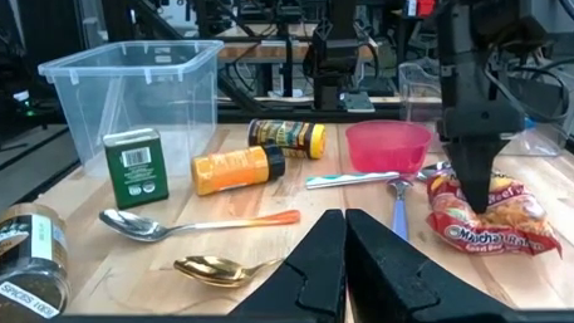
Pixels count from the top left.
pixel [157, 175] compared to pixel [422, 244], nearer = Pixel [422, 244].
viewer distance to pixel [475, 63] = 370 mm.
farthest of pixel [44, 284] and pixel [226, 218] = Pixel [226, 218].
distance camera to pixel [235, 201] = 487 mm.
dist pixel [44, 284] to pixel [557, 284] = 414 mm.
